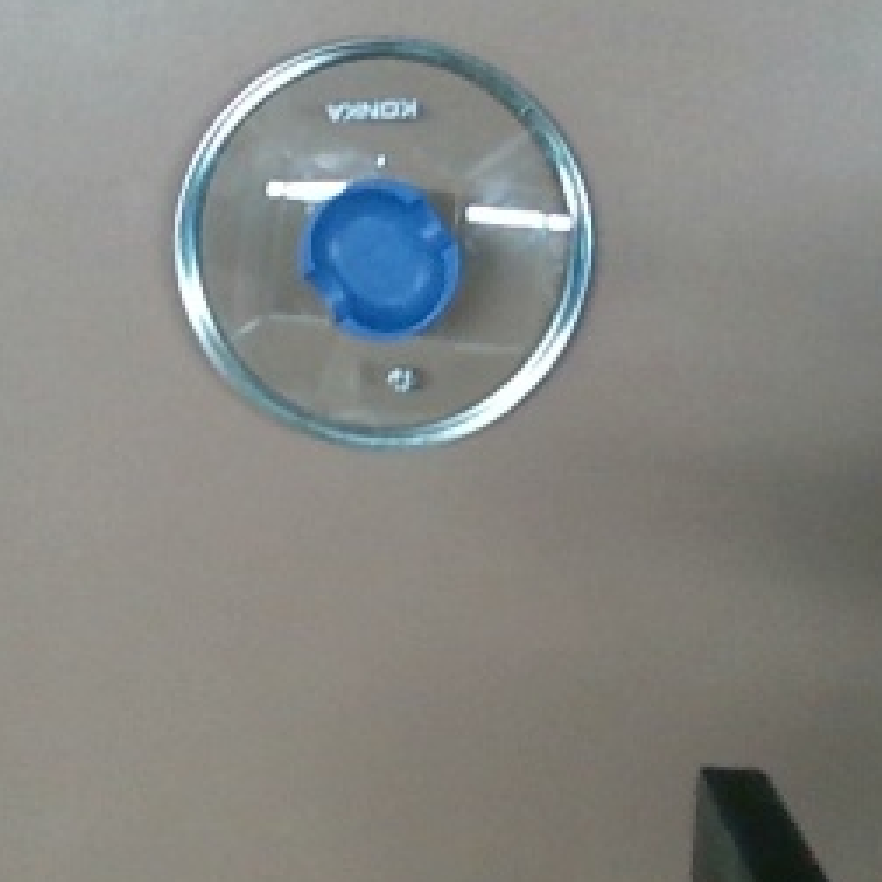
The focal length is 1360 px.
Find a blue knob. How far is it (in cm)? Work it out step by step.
Location: (383, 260)
Endpoints: (337, 194), (427, 328)
Size in pixels = sqrt((427 - 337)**2 + (328 - 194)**2) = 161 px
Physical size ~ 6.1 cm
Distance = focal length * physical size / size in pixels = 1360 * 6.1 / 161 = 51.5 cm
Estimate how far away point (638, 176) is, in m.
0.568
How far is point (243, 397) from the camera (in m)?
0.589
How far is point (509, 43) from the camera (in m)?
0.559
